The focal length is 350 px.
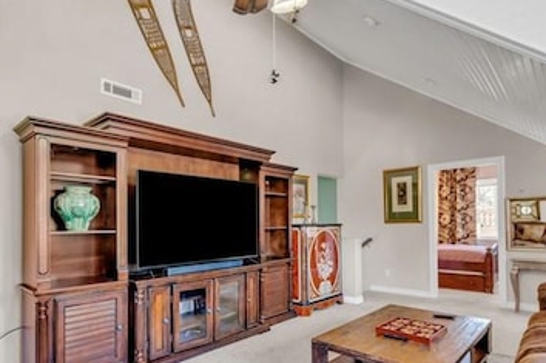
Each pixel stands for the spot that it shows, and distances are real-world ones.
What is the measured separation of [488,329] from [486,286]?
3662 mm

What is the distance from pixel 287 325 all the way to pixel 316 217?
7.64 ft

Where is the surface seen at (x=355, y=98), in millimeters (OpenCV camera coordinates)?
(1392, -1356, 6292)

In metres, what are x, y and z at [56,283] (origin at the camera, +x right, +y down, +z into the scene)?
(-1.68, 0.80, 2.56)

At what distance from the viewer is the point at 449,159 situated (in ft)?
17.4

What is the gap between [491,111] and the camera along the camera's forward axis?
13.3ft

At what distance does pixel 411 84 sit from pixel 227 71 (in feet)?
7.86

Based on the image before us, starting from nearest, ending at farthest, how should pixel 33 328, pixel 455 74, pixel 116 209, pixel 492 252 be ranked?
1. pixel 33 328
2. pixel 116 209
3. pixel 455 74
4. pixel 492 252

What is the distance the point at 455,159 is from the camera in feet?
17.2

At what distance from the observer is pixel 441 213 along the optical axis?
736 centimetres

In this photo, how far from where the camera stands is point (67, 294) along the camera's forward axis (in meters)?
2.24

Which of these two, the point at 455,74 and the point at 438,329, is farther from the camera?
the point at 455,74

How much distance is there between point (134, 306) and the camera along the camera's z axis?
256cm

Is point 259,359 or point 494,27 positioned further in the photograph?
point 259,359

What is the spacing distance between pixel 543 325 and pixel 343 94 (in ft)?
15.8

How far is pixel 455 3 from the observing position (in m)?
1.82

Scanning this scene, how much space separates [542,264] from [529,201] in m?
0.82

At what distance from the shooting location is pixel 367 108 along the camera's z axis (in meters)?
6.14

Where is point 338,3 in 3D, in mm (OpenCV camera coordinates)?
(604, -1629, 3574)

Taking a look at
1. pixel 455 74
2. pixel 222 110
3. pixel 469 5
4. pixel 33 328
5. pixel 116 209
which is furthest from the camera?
pixel 222 110

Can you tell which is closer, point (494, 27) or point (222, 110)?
point (494, 27)

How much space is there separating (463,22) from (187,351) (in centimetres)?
289

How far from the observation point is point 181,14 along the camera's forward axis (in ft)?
12.8
